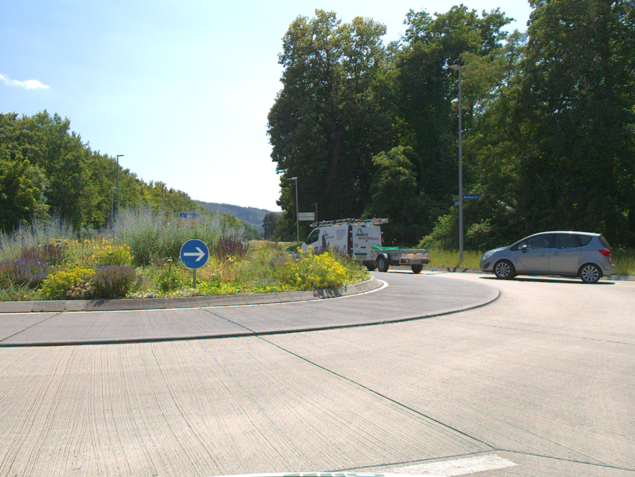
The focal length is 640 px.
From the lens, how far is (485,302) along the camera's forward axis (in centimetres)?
1292

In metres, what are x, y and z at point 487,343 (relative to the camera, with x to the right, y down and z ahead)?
(2.29, 1.34, 8.68)

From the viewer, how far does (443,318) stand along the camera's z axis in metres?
10.9

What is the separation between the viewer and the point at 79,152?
72.3 m

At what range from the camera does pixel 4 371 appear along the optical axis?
22.7 feet

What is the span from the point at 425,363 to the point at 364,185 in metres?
53.0

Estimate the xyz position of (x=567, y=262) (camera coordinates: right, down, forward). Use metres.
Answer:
(8.07, 0.74, 20.91)

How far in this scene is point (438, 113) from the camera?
59.2 metres

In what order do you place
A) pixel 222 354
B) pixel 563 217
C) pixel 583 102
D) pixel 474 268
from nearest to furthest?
pixel 222 354, pixel 474 268, pixel 583 102, pixel 563 217

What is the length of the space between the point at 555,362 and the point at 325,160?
59.7m

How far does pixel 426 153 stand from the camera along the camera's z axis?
192 feet

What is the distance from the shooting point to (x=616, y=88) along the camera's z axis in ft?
115

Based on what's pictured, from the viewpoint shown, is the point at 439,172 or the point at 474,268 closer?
the point at 474,268

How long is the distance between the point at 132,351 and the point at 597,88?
32986 millimetres

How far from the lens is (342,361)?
296 inches

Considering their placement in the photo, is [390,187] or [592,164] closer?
[592,164]

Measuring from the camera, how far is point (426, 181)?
2350 inches

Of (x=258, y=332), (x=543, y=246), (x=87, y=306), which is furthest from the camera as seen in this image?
(x=543, y=246)

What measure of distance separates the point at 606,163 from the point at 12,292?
3289cm

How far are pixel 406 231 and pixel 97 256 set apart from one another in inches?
1520

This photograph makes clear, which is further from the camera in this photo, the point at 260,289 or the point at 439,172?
the point at 439,172

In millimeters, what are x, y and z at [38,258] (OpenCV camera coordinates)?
(-6226, 418, 14142)

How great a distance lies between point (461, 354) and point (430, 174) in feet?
171
